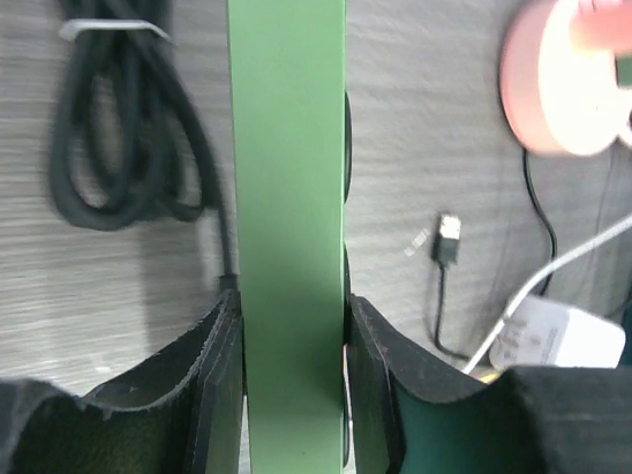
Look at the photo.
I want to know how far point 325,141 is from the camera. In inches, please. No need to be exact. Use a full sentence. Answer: The estimated depth of point 325,141 from the camera is 5 in.
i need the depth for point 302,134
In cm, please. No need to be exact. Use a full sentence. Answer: In this image, the depth of point 302,134 is roughly 11 cm.
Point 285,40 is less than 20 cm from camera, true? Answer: Yes.
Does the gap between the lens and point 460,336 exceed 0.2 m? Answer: Yes.
